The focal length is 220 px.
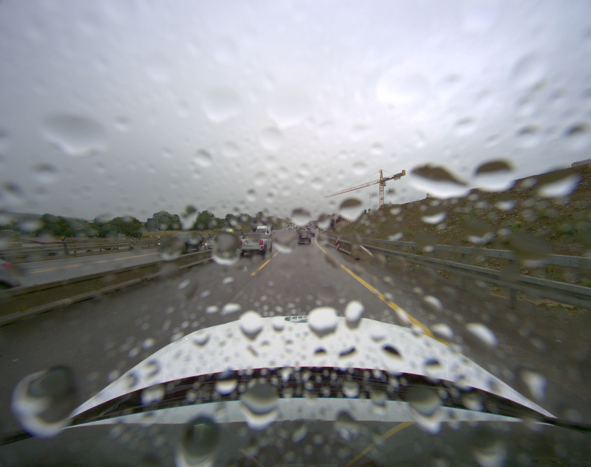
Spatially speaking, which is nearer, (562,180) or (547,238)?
(547,238)

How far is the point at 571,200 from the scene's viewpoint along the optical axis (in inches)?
393

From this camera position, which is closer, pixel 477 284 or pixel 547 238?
pixel 477 284

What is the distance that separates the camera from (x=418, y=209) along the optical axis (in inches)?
948

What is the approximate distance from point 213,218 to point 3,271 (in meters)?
13.7

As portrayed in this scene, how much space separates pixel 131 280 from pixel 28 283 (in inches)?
80.3

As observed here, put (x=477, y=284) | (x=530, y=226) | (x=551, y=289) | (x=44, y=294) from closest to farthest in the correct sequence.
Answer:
(x=551, y=289)
(x=44, y=294)
(x=477, y=284)
(x=530, y=226)

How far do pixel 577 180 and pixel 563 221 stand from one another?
161 inches

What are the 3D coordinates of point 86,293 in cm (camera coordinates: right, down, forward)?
(-511, 146, 531)

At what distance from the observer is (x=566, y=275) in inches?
249

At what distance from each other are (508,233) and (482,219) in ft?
14.5

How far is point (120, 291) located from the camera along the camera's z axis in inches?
250

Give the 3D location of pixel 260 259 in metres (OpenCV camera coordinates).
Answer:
(-2.50, 1.69, 14.06)

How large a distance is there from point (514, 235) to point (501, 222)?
2.96 metres

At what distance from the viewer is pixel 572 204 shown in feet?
31.9

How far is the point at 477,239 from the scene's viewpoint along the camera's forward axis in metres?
11.5

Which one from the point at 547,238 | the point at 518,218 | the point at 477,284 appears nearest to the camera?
the point at 477,284

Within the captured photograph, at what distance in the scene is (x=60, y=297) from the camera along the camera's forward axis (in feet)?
15.5

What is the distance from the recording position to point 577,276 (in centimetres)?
610

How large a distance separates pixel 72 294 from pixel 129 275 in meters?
1.68

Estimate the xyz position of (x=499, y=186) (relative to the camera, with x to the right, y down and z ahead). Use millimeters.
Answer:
(14487, -3248, 16059)

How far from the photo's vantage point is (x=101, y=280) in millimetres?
5706

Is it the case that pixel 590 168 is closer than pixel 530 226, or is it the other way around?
pixel 530 226
